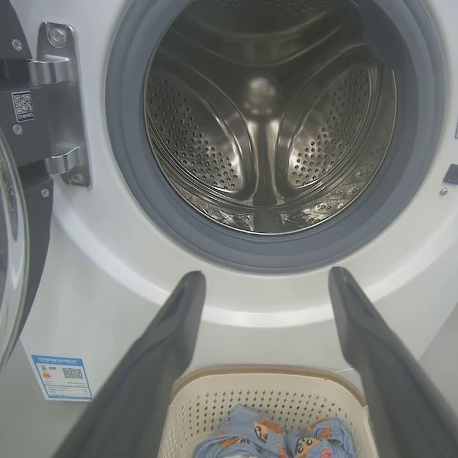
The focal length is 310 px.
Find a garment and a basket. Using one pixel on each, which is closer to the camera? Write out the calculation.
Garment: at (251, 436), depth ≈ 43.7 cm
Basket: at (299, 396), depth ≈ 49.9 cm
Comparison: 43.7 < 49.9
Closer: garment
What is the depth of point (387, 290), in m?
0.421
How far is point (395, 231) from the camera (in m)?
0.393
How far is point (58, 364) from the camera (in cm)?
42.9
